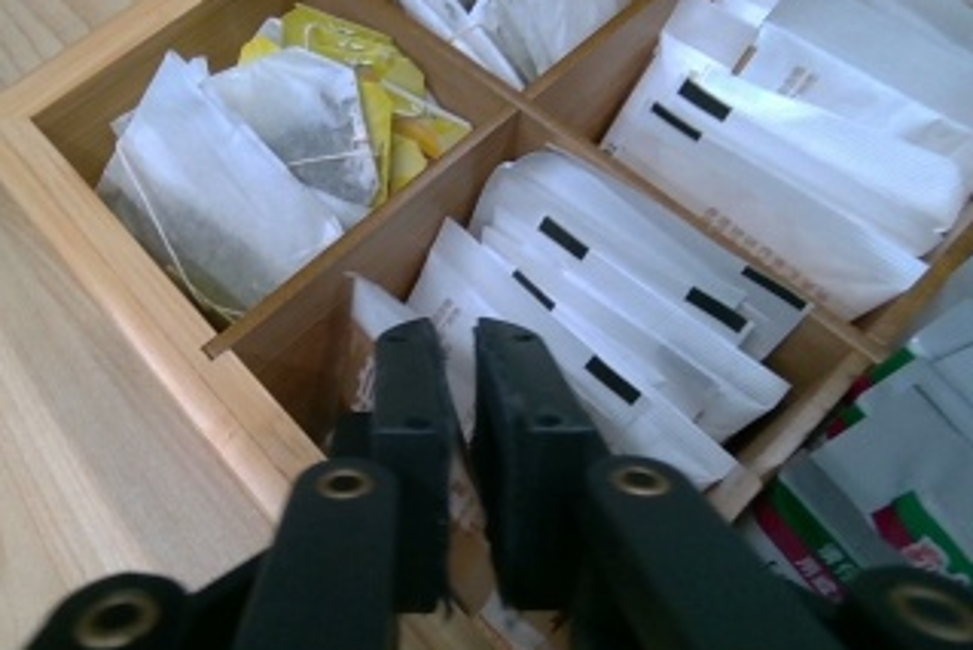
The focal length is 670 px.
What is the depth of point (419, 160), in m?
0.137
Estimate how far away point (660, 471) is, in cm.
6.8
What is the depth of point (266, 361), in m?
0.115
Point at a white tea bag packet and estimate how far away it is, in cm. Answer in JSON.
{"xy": [288, 90], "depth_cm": 13.4}
